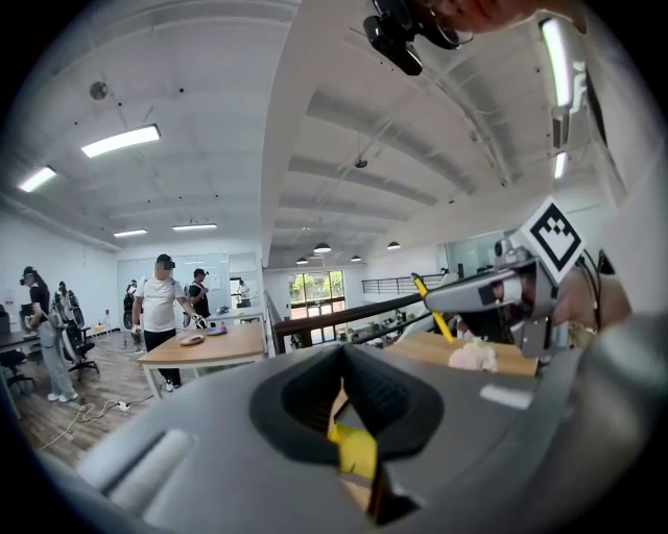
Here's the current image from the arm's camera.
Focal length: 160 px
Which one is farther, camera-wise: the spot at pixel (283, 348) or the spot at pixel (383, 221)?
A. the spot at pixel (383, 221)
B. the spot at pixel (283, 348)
A
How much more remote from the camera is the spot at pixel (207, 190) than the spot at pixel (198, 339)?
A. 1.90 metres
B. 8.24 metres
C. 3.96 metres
A
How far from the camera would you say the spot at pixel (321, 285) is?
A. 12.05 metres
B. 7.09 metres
B
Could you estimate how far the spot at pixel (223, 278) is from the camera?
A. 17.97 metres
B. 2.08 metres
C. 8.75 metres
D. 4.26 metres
D
